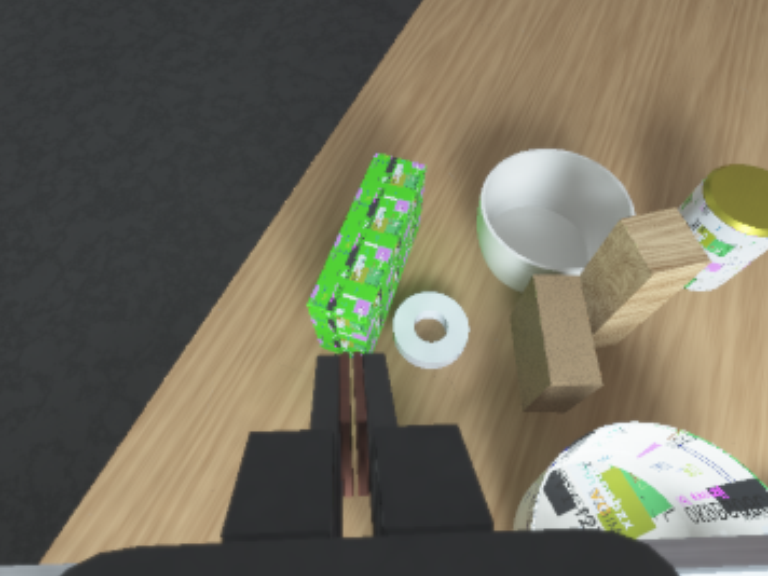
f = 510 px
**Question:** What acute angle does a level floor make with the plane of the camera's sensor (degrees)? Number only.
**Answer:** 25

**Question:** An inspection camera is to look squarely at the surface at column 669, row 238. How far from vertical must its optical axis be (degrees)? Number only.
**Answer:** 0

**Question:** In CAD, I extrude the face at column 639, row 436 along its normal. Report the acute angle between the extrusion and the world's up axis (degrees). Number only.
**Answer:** 84

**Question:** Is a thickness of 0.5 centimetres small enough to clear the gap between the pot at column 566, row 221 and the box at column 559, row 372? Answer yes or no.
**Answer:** Yes

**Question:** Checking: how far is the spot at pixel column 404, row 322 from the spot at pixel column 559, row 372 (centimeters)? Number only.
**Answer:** 14.8

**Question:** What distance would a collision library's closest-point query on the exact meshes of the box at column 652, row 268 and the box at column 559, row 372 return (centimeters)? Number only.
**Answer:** 0.9

